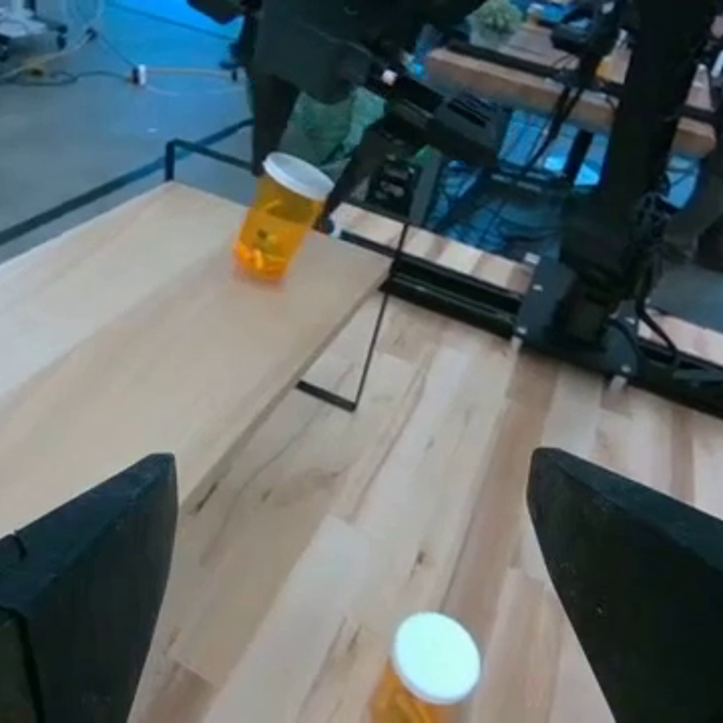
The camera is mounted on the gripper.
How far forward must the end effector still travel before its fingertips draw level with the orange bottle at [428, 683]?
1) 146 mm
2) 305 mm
1
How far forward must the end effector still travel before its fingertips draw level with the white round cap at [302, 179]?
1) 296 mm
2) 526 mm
1
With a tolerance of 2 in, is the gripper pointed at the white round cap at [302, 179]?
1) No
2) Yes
2
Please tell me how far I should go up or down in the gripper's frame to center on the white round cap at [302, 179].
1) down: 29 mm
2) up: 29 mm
2
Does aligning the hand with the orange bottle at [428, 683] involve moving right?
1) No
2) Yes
2
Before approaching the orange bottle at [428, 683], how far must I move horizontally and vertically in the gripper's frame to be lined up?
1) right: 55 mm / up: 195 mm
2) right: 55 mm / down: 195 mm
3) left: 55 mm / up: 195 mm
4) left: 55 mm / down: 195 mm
2
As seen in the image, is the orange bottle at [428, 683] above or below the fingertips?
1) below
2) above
1
